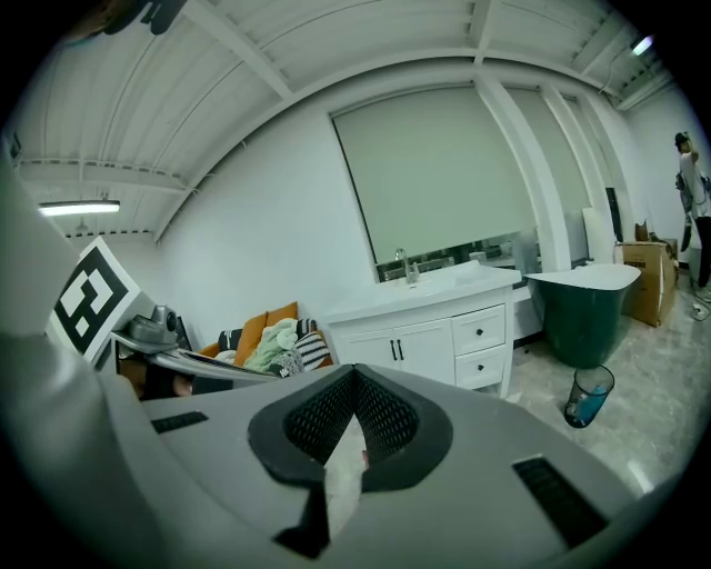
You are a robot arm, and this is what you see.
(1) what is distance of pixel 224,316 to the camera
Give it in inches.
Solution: Around 72.9 in
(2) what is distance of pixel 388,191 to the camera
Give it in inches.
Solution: Around 52.2 in
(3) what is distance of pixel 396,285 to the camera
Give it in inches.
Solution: Around 47.7 in
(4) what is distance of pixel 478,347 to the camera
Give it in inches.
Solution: Around 28.5 in
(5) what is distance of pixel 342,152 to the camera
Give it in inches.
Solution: Around 52.7 in
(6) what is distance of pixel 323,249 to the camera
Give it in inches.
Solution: Around 54.0 in
